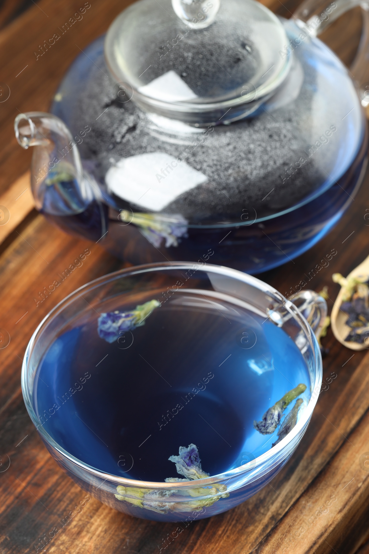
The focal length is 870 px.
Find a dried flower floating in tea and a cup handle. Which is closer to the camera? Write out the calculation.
Dried flower floating in tea: at (189, 474), depth: about 27.6 cm
Cup handle: at (311, 309), depth: about 31.8 cm
Depths: 27.6 < 31.8
Answer: dried flower floating in tea
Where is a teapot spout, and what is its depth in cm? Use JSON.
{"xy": [53, 164], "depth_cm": 33.1}
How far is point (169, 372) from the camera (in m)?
0.300
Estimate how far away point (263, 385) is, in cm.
29.8
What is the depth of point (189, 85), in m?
0.312
